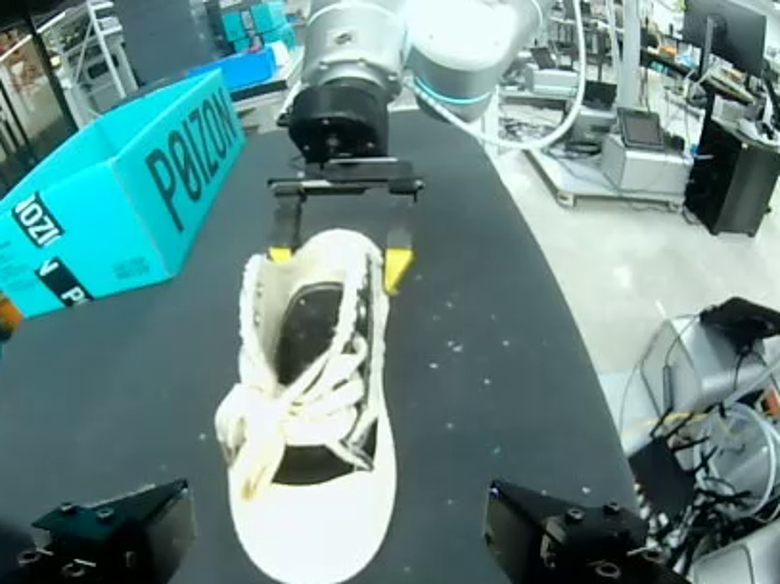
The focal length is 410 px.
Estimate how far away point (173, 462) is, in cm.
27.7
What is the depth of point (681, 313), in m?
1.06
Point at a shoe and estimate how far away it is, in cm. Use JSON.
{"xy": [301, 427], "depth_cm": 19.4}
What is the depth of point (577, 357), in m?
0.27
